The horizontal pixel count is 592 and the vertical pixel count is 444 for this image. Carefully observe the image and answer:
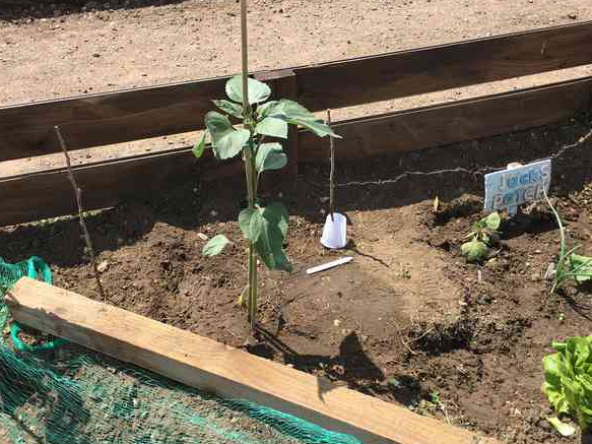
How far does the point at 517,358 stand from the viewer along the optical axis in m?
2.67

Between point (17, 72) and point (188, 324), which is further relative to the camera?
point (17, 72)

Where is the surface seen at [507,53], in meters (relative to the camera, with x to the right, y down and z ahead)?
(1.16, -0.93, 3.43)

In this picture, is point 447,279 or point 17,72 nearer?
point 447,279

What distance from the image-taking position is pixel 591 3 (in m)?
5.80

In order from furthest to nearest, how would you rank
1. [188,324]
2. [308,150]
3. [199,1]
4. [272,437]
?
[199,1], [308,150], [188,324], [272,437]

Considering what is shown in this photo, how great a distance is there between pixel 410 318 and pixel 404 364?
234 mm

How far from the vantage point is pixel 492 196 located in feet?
10.5

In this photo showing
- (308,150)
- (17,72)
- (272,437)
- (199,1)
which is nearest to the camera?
(272,437)

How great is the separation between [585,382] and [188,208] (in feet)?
6.38

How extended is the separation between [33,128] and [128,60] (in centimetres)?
226

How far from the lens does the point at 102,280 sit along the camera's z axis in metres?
2.85

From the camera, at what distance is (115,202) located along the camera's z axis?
3122mm

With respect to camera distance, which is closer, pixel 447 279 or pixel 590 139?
pixel 447 279

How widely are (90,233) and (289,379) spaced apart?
1.38 m

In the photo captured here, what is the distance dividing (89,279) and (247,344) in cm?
84

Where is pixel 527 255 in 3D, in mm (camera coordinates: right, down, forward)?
(1155, 167, 3120)

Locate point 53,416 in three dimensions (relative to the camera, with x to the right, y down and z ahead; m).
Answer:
(-0.94, 0.75, 2.35)

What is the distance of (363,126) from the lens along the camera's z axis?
131 inches

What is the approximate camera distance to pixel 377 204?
3.35 metres

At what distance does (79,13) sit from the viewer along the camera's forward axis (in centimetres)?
565

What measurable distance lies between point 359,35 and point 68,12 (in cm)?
273

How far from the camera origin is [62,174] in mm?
2925
